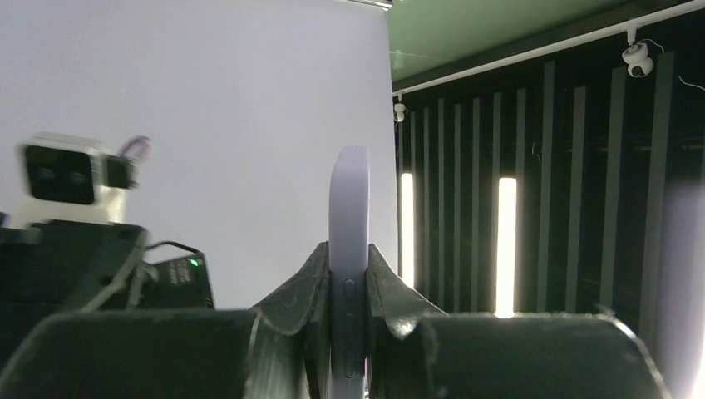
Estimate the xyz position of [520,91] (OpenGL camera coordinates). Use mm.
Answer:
(884, 591, -1885)

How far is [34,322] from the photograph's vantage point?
202mm

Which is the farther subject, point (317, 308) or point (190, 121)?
point (190, 121)

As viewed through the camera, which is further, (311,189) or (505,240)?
(505,240)

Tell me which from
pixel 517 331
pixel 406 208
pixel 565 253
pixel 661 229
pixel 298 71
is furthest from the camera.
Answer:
pixel 406 208

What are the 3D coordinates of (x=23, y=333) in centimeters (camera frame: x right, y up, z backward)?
(-18.7, -7.4, -20.0)

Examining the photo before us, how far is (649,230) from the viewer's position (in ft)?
4.76

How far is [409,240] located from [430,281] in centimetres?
35.4

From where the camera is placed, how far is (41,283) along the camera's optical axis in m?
0.21

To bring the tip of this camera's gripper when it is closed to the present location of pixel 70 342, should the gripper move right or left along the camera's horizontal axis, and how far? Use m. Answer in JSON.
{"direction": "left", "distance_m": 0.024}

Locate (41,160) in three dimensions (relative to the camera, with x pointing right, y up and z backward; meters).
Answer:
(-0.206, 0.028, -0.233)

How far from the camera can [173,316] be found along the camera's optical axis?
34 millimetres

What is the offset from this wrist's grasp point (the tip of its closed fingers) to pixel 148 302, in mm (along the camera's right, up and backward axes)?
(-166, -63, -140)

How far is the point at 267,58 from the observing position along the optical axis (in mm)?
796

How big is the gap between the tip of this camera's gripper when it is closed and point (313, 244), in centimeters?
74.2

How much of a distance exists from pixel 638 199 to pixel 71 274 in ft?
6.22

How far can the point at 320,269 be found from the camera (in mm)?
108

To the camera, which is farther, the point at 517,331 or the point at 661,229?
the point at 661,229

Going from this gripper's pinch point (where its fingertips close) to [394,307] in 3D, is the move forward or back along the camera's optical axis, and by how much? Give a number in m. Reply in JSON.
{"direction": "back", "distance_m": 0.070}

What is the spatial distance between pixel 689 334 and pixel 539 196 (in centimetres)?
80.7

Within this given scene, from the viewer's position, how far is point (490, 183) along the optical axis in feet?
7.10

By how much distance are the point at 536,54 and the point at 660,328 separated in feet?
4.31

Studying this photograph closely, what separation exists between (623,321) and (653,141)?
2.596ft

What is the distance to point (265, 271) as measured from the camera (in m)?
0.83

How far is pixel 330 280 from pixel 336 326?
0.061ft

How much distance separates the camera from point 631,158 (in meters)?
1.51

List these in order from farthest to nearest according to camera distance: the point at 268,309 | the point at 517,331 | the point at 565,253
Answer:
1. the point at 565,253
2. the point at 268,309
3. the point at 517,331
